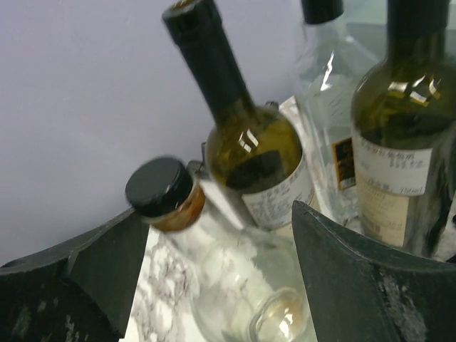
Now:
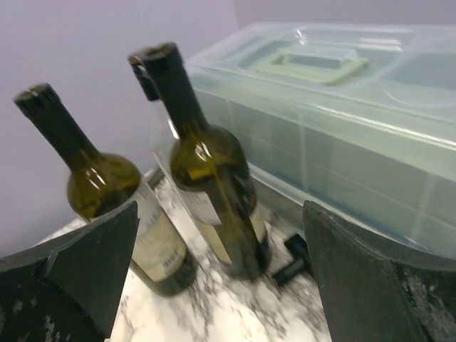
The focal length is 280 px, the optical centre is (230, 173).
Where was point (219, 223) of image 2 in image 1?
[420, 194]
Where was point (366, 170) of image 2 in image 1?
out of view
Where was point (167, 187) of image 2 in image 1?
hidden
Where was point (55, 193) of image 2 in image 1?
[140, 162]
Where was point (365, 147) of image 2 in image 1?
out of view
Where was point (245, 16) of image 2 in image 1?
out of view
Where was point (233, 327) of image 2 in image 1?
hidden
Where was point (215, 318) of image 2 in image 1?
hidden
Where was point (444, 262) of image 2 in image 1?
on the gripper
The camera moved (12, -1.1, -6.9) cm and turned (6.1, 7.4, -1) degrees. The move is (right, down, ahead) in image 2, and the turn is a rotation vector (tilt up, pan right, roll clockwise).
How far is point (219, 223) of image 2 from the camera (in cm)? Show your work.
Same point in image 1: (420, 194)
Lens distortion: small
Without the rotation = (420, 194) rotated by (-6.1, -7.4, 1) degrees = (373, 225)
Shift in x = 373 - 219 = 154 px
Pixels from centre = 373 - 230 = 143 px
Depth = (focal length * move right - pixels from centre * move ahead) / shift = (280 * 12 - 143 * (-6.9)) / 154 = (3360 - (-986.7)) / 154 = 4346.7 / 154 = 28.2 cm
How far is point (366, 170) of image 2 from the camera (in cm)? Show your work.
Same point in image 1: out of view, so can't triangulate
Estimated depth ~ 22.5 cm
